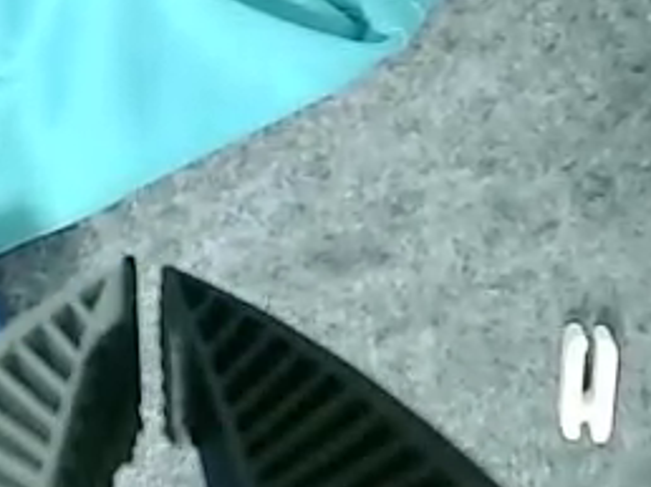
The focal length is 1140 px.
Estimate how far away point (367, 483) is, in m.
0.094
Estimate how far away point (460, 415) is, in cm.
23.4
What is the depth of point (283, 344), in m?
0.116
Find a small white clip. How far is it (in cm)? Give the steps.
Position in the image: (589, 389)
Edges: (586, 432), (592, 328)
Span in the image = sqrt((592 - 586)^2 + (432 - 328)^2) = 104 px
Actual span: about 2.1 cm
Depth = focal length * actual span / span in the image = 1140 * 2.1 / 104 = 23.0 cm
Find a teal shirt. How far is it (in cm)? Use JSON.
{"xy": [84, 26], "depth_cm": 20.8}
